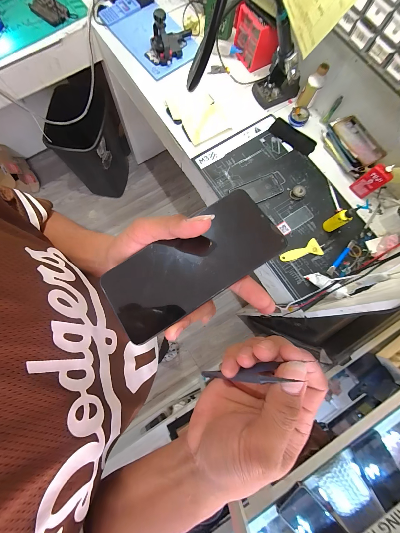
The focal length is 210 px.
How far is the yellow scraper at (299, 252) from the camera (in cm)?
61.9
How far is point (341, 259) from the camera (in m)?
0.600
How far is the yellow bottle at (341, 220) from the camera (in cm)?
58.8
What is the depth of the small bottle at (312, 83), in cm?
65.2
